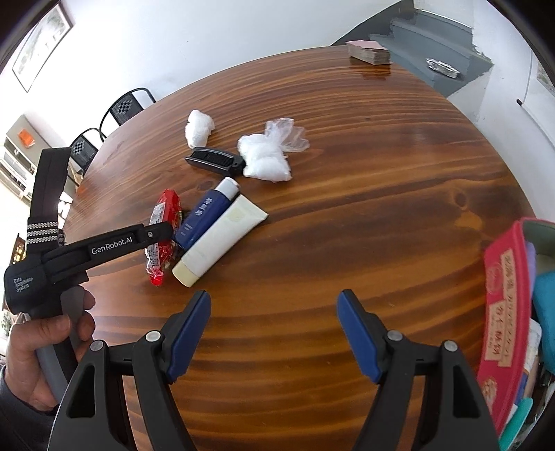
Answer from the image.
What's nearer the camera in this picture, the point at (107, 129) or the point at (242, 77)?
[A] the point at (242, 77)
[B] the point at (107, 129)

A

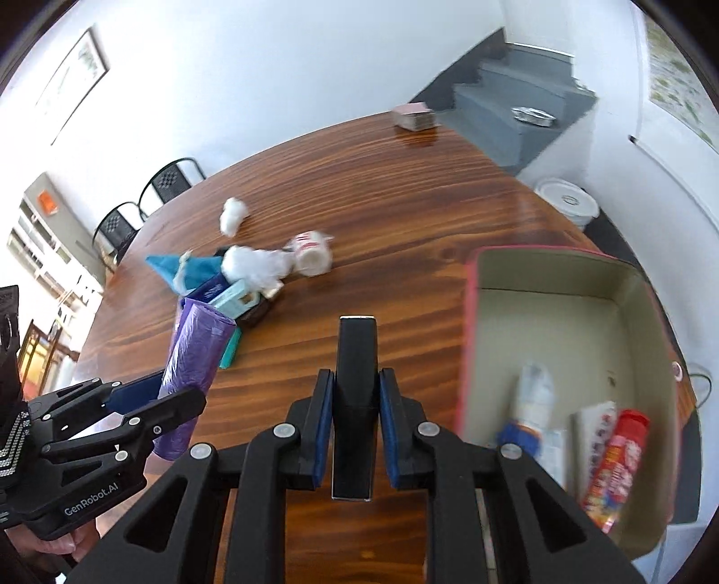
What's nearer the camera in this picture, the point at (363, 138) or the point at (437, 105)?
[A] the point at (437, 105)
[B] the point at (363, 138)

B

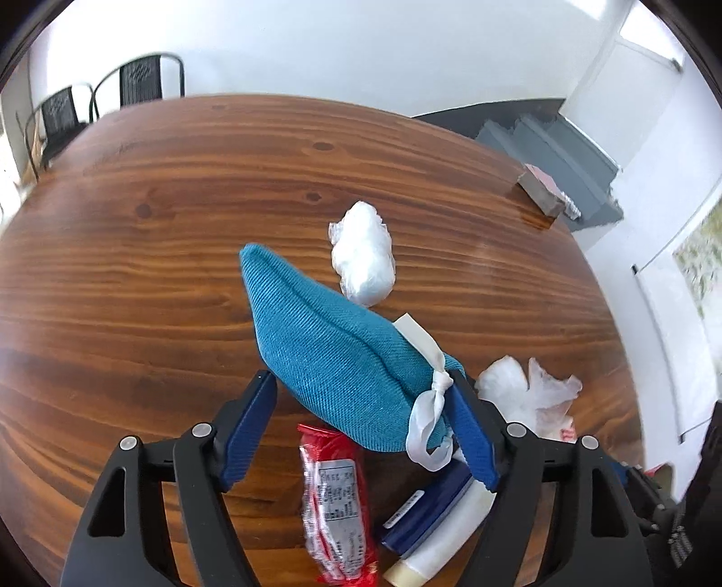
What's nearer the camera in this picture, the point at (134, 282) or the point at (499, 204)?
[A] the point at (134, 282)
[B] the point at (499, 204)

A

